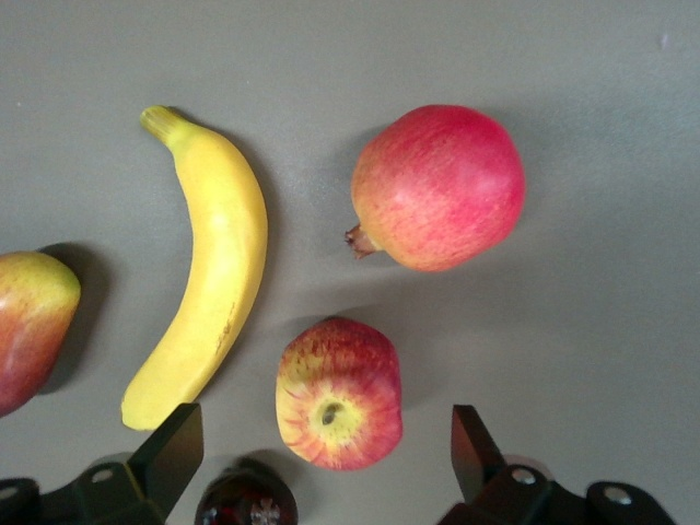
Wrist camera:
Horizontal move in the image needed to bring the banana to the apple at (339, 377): right.
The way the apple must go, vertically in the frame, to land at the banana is up.
